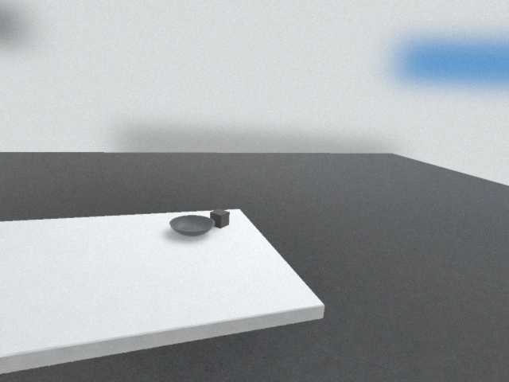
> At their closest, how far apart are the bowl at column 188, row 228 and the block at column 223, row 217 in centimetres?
1.0
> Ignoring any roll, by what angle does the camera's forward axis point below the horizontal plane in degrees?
16
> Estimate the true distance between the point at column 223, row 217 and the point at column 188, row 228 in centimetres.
9.2
